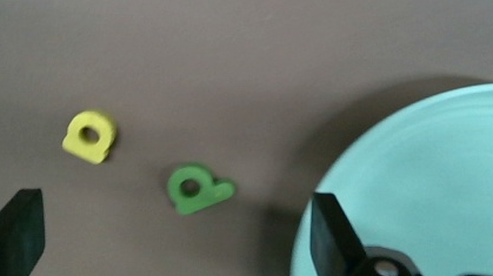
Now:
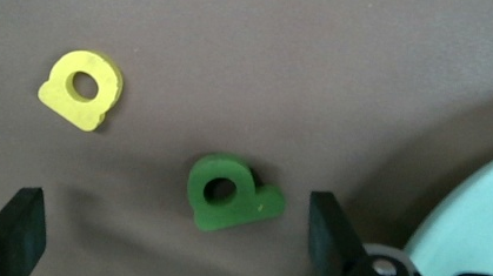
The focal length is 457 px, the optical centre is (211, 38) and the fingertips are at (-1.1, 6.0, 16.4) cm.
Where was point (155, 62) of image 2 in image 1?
[135, 110]
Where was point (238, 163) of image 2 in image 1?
[199, 167]
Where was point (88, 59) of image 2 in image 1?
[90, 116]
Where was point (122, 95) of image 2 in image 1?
[117, 135]
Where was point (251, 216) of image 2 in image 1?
[213, 200]
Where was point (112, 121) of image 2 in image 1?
[113, 153]
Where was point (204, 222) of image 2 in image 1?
[182, 209]
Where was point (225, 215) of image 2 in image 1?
[195, 202]
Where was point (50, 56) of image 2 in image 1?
[66, 119]
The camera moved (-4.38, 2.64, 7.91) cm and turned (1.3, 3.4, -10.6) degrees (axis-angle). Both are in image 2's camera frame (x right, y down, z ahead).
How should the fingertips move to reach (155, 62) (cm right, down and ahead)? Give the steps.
Match in image 1: (135, 110)
Lens distortion: small
With the camera's turn undone = (135, 110) rotated by (-1.3, -3.4, 10.6) degrees = (93, 104)
Parallax in x = 93 - 155 = -62 px
Pixels from centre = 93 - 211 = -118 px
Depth = (focal length * move right - pixels from centre * move ahead) / parallax = (457 * (-4.38) - (-118) * 7.91) / (-62) = (-2001.66 - (-933.38)) / (-62) = -1068.28 / (-62) = 17.2 cm
Right of the camera = (x - centre x) * depth / focal length = (155 - 211) * 17.2 / 457 = -2.1 cm
Down from the camera = (y - centre y) * depth / focal length = (62 - 38) * 17.2 / 457 = 0.9 cm
Offset = (right, down, depth) - fingertips = (-2.1, 0.9, 17.2) - (-1.1, 6.0, 16.4) = (-1.0, -5.1, 0.8) cm
Is that point where the fingertips would close? no
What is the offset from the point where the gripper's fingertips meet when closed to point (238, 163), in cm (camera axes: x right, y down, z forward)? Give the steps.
Match in image 1: (199, 167)
Lens distortion: small
With the camera's turn undone = (199, 167) rotated by (-1.3, -3.4, 10.6) degrees = (147, 172)
Parallax in x = 147 - 238 = -91 px
Pixels from centre = 147 - 211 = -64 px
Depth = (focal length * move right - pixels from centre * move ahead) / parallax = (457 * (-4.38) - (-64) * 7.91) / (-91) = (-2001.66 - (-506.24)) / (-91) = -1495.42 / (-91) = 16.4 cm
Right of the camera = (x - centre x) * depth / focal length = (238 - 211) * 16.4 / 457 = 1.0 cm
Down from the camera = (y - centre y) * depth / focal length = (163 - 38) * 16.4 / 457 = 4.5 cm
Offset = (right, down, depth) - fingertips = (1.0, 4.5, 16.4) - (-1.1, 6.0, 16.4) = (2.1, -1.5, 0.0) cm
Is that point where the fingertips would close? maybe
